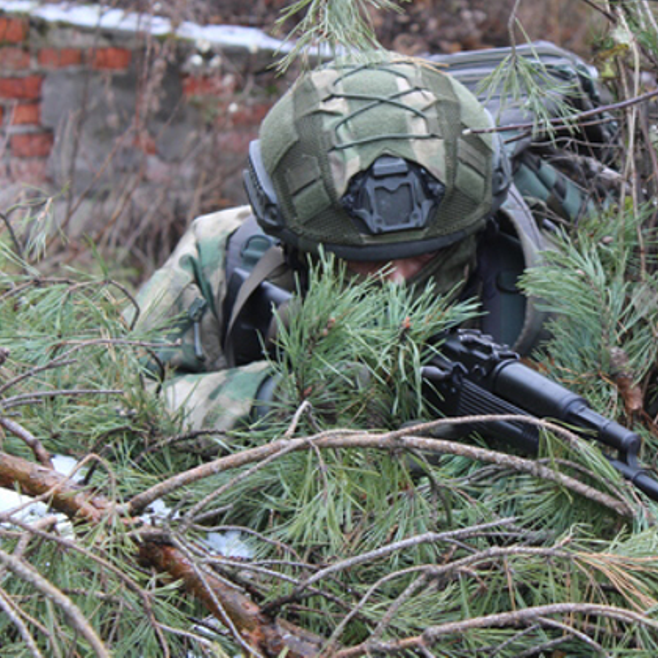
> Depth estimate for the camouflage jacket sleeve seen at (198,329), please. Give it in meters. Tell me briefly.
About 1.82 m from the camera.
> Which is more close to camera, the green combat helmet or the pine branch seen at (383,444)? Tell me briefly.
The pine branch.
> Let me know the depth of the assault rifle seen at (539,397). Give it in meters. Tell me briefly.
It's about 1.27 m away.
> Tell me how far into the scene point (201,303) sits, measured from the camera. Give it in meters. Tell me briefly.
I'd say 1.79 m.
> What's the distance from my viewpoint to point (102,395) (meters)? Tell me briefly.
Roughly 1.37 m from the viewpoint.
